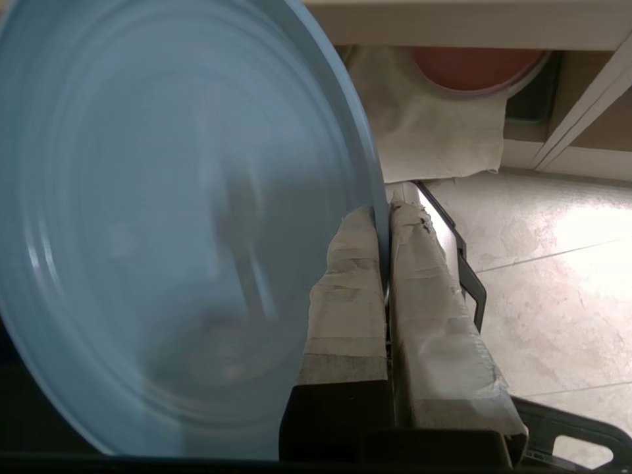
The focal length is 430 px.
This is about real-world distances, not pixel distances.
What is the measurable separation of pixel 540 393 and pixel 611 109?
0.71 meters

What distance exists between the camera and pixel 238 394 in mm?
177

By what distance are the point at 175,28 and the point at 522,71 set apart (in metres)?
0.51

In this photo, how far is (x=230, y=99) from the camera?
0.511ft

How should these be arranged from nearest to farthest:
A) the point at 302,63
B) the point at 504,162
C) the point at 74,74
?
the point at 302,63 → the point at 74,74 → the point at 504,162

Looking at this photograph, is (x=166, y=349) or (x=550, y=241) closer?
(x=166, y=349)

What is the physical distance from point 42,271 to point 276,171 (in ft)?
0.39

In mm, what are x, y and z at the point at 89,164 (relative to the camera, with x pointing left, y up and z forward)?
(95, 31, 185)

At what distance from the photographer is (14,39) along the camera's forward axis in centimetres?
15.4

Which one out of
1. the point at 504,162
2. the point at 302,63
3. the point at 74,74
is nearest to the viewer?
the point at 302,63

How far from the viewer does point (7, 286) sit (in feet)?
0.62

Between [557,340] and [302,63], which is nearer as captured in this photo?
[302,63]

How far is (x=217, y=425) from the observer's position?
0.17 meters

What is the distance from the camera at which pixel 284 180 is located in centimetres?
15.6

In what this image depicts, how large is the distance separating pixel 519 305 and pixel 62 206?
103.9 centimetres

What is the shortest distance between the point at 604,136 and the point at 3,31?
27.48 inches

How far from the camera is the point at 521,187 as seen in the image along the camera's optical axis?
0.99 meters

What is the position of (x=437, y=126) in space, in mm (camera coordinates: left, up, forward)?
(-181, 165, 619)

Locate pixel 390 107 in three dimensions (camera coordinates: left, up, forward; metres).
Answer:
(-0.114, 0.197, 0.637)

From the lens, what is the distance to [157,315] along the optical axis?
0.19 meters

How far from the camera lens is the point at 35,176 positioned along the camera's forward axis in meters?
0.19

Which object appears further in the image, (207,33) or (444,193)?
(444,193)

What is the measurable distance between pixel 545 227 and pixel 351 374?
3.460 ft
